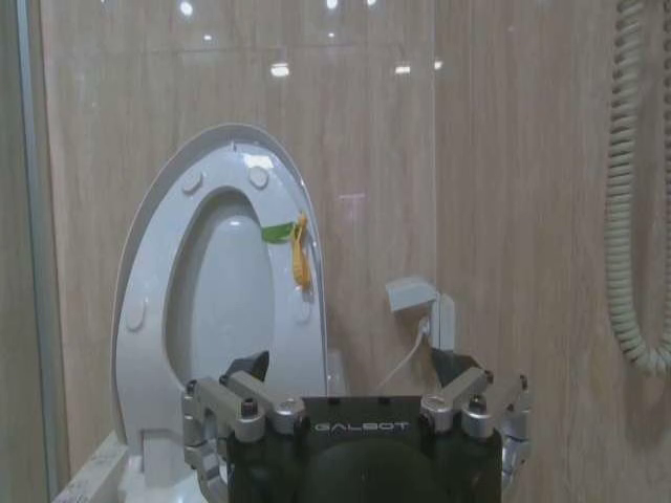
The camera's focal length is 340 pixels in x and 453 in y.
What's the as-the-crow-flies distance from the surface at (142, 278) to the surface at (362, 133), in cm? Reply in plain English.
The surface at (142, 278) and the surface at (362, 133) sit about 60.6cm from each other.
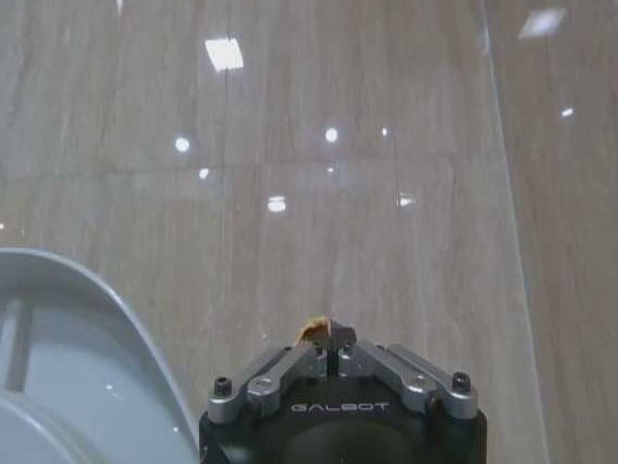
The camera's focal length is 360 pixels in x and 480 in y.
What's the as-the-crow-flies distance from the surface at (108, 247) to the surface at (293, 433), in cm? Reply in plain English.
The surface at (108, 247) and the surface at (293, 433) sit about 60.6cm from each other.
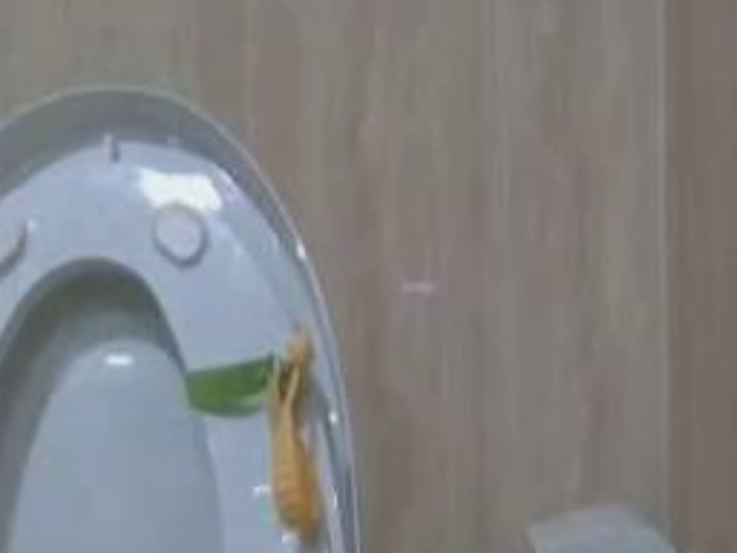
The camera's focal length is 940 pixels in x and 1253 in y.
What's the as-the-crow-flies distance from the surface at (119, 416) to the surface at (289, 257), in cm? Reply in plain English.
The surface at (119, 416) and the surface at (289, 257) sit about 15.5cm from each other.
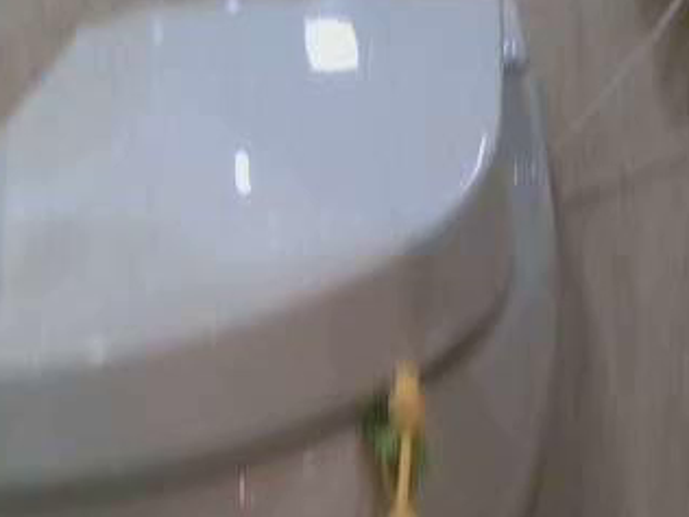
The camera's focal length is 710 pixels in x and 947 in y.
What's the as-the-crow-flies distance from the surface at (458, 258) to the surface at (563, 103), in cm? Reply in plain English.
The surface at (458, 258) and the surface at (563, 103) sit about 53.3cm from each other.
